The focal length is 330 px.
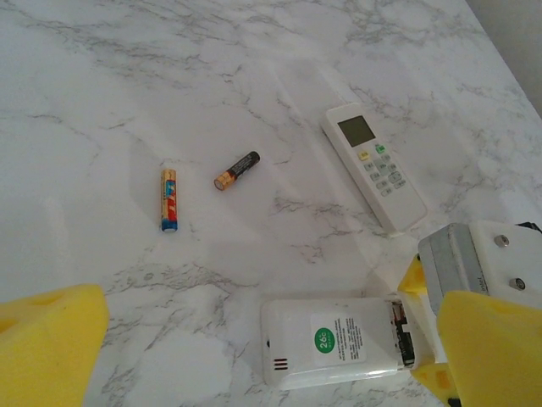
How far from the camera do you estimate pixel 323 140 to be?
31.2 cm

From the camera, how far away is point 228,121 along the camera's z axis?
27.3 cm

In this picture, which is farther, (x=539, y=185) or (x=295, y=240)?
(x=539, y=185)

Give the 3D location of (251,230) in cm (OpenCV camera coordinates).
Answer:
(-1.4, 2.1, 24.4)

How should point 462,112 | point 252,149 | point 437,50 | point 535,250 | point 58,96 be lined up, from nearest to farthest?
point 535,250, point 58,96, point 252,149, point 462,112, point 437,50

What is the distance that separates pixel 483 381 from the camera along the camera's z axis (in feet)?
0.249

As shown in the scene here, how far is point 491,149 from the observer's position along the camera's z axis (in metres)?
0.443

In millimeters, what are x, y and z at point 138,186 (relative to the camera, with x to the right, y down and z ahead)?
(-88, -10, 221)

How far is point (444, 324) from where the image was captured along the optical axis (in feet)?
0.303

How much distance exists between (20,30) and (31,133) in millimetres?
83

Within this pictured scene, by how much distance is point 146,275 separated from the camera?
0.202 meters

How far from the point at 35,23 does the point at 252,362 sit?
0.278 meters

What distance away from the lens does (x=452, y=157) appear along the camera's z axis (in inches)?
15.53

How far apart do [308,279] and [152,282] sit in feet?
0.365

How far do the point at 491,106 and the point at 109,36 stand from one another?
0.516 m

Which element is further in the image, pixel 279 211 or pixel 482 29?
pixel 482 29

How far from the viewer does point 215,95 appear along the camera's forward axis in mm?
277
